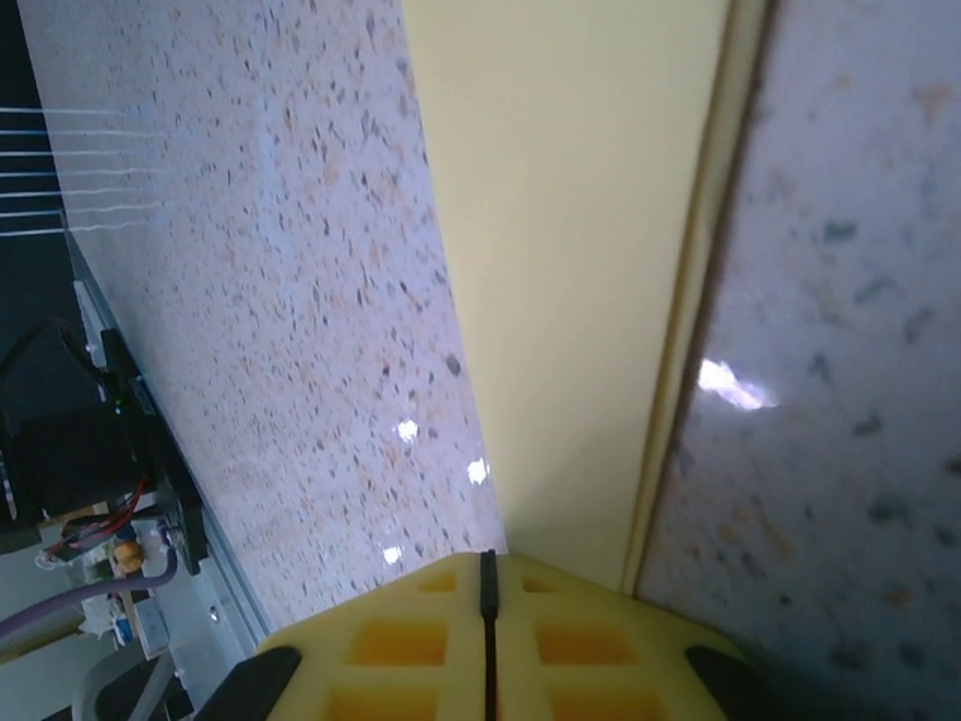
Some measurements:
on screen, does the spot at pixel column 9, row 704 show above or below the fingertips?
below

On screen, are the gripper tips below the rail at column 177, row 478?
yes

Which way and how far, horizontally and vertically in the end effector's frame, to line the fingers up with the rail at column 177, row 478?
left: 0.175m and down: 0.131m

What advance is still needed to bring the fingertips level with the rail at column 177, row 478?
0.200m

